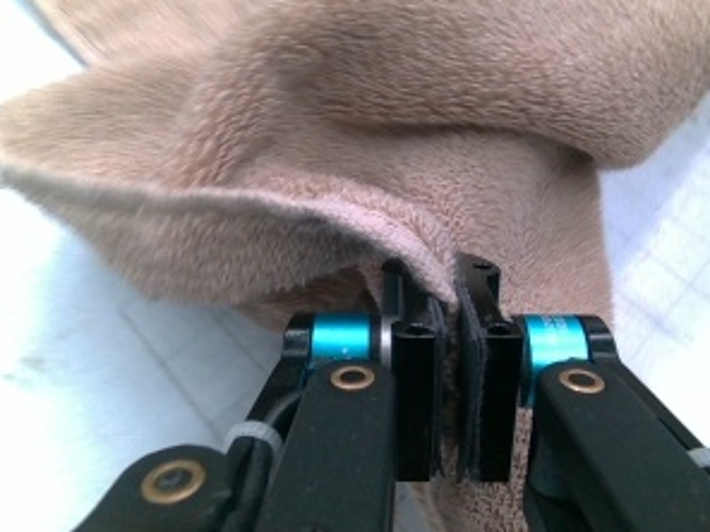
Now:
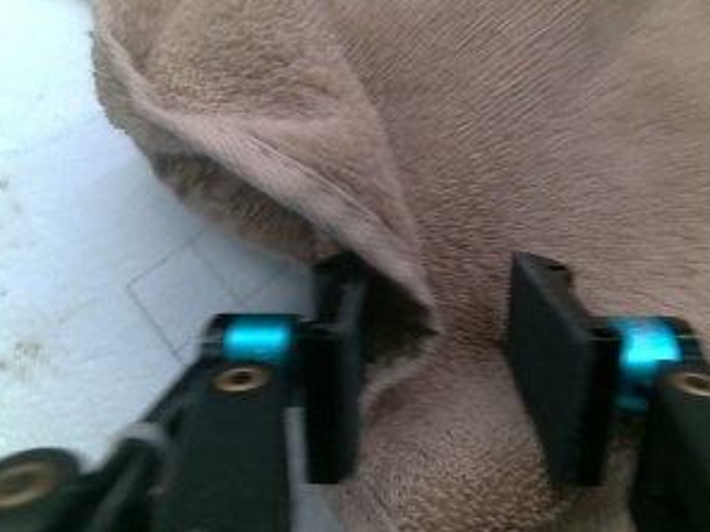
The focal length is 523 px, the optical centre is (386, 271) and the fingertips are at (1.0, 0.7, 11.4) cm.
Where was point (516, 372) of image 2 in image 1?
[457, 370]
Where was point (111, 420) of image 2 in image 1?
[107, 422]
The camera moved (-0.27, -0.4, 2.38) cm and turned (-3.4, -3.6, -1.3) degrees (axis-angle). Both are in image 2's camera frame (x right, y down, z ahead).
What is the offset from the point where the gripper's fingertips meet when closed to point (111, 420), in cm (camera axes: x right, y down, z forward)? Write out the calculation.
In image 1: (107, 422)
Lens distortion: small
Corrected for the turn = (107, 422) rotated by (3.4, 3.6, 1.3) degrees = (149, 379)
Disparity in y = 379 - 420 = -41 px
Pixels from centre = 379 - 271 = 108 px
Depth = (focal length * move down - pixels from centre * move ahead) / disparity = (523 * (-0.4) - 108 * 2.38) / (-41) = (-209.2 - 257.04) / (-41) = -466.24 / (-41) = 11.4 cm
Right of the camera = (x - centre x) * depth / focal length = (111 - 386) * 11.4 / 523 = -6.0 cm
Down from the camera = (y - centre y) * depth / focal length = (420 - 271) * 11.4 / 523 = 3.2 cm
From the fingertips = (right, down, depth) - fingertips = (-6.0, 3.2, 11.4) - (1.0, 0.7, 11.4) = (-7.0, 2.5, 0.0) cm
Between the fingers? no
